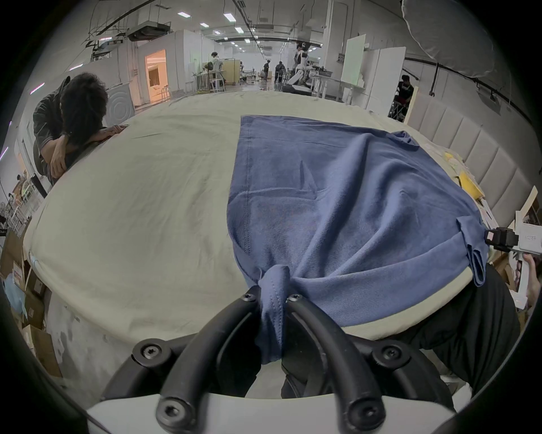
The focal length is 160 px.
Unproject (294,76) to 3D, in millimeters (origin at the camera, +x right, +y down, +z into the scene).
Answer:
(545, -3285, 2769)

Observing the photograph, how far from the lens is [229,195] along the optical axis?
0.525 ft

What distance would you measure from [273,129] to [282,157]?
113 millimetres

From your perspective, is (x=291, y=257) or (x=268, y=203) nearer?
(x=291, y=257)

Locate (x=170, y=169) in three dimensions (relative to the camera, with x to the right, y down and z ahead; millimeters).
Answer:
(-140, -67, 190)

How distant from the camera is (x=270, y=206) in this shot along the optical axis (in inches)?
5.93

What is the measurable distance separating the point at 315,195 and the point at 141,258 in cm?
18.1

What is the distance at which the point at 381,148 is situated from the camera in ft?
0.920

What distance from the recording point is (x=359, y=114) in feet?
1.923

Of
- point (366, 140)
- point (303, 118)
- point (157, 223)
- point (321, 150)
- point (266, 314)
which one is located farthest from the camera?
point (303, 118)

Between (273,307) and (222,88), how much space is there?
6.017 metres

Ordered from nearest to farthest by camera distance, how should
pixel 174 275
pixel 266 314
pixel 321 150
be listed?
pixel 266 314 < pixel 174 275 < pixel 321 150

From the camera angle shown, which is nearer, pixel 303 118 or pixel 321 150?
pixel 321 150

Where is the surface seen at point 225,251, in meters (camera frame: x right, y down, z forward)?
(-0.037, 0.027, 0.122)

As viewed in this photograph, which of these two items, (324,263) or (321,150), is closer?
(324,263)

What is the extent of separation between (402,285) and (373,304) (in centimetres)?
3.5

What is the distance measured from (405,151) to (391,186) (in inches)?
10.67

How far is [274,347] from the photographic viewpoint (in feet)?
0.244

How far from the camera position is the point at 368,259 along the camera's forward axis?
119 mm

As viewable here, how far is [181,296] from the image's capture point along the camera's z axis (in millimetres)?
96

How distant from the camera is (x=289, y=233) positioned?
136 millimetres

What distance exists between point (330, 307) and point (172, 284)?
11.8 centimetres

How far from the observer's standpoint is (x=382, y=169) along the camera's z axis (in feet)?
0.688
